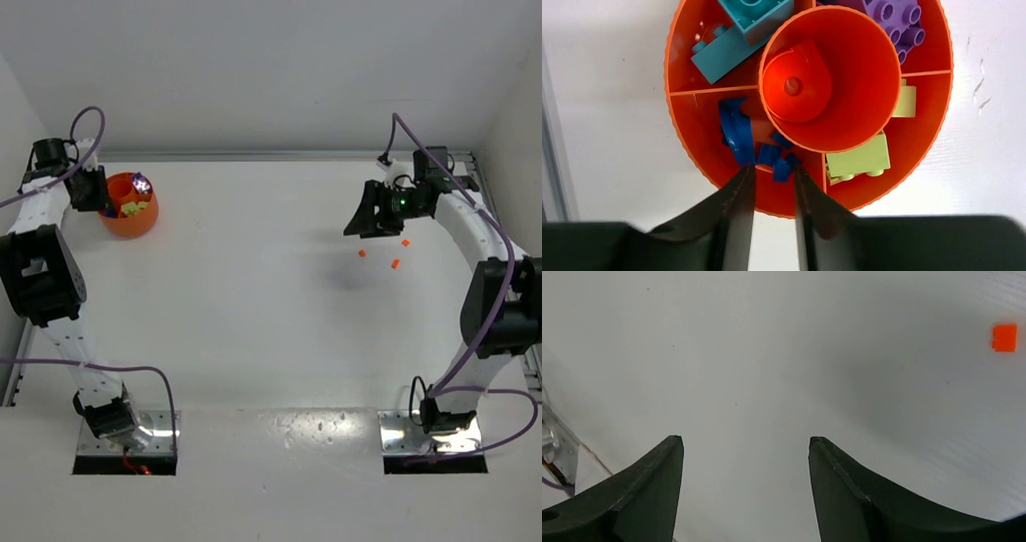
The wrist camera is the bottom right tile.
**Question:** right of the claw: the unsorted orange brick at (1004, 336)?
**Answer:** Yes.

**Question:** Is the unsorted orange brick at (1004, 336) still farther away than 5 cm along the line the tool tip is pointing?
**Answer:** Yes.

